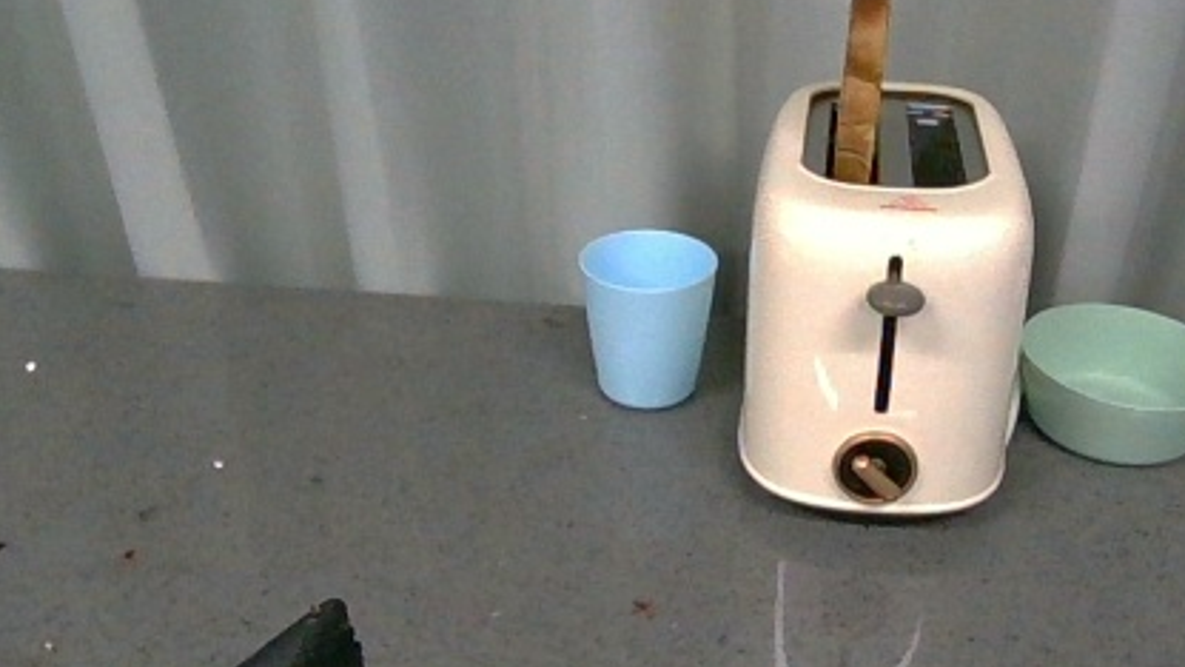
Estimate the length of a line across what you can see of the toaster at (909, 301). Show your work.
Actual size ≈ 12.7 cm
Endpoints: (747, 288), (1022, 310)
Apparent size = √((1022 − 747)² + (310 − 288)²) = 276 px
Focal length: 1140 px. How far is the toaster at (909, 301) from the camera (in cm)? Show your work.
Distance from the camera = focal length × actual size ÷ apparent size = 1140 × 12.7 ÷ 276 = 52.5 cm
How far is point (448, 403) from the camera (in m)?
0.667
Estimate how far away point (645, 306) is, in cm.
61.9
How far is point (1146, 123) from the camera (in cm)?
66.6
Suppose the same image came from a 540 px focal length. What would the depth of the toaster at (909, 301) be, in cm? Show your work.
Distance from the camera = focal length × actual size ÷ apparent size = 540 × 12.7 ÷ 276 = 24.8 cm
